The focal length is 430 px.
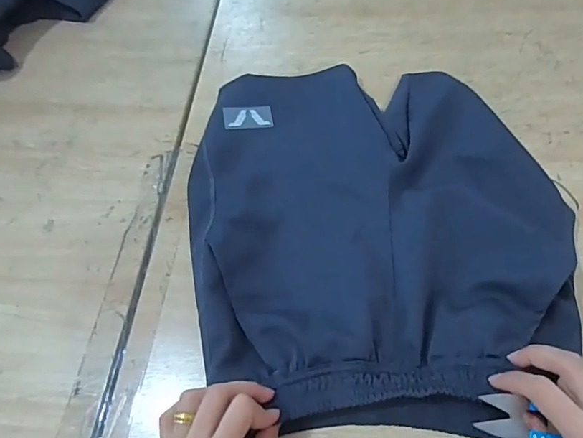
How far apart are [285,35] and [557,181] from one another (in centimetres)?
39.3

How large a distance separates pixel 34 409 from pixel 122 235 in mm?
172

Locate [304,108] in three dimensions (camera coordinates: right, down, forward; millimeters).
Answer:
(17, -129, 508)

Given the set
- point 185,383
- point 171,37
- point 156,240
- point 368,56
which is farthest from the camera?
point 171,37

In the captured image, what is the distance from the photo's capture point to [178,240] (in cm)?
46.6

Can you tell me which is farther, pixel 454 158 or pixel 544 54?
pixel 544 54

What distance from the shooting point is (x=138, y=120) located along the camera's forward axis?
1.806 feet

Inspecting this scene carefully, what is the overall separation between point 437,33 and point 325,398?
1.519 feet

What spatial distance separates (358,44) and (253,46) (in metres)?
0.14

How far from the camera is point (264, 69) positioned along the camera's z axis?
566 millimetres

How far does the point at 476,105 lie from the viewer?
45.4 cm

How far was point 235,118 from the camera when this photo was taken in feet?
1.66

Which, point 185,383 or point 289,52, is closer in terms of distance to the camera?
point 185,383

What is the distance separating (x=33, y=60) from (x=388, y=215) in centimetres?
54.1

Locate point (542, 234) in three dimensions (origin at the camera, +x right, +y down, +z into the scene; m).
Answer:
(0.221, 0.014, 0.357)

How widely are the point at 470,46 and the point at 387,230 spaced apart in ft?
0.94

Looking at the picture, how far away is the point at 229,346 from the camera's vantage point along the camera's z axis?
1.249 ft

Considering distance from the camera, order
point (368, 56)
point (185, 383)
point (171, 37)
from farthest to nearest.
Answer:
point (171, 37) > point (368, 56) > point (185, 383)

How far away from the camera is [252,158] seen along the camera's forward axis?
48.7 centimetres

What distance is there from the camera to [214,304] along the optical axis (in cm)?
40.3

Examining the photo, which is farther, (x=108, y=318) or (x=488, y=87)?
(x=488, y=87)

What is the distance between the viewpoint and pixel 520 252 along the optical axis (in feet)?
1.19

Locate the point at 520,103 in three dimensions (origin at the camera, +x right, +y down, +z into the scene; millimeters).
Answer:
(272, -137, 483)
